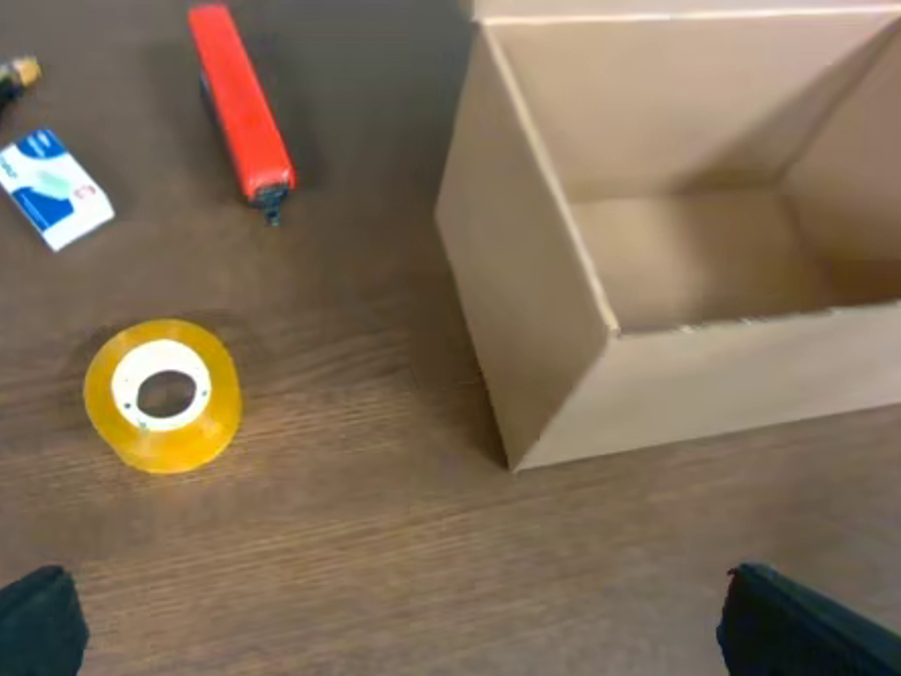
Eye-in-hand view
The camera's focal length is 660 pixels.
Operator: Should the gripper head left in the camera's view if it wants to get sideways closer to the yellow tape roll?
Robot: yes
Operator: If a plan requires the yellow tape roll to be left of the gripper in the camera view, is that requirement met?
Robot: yes
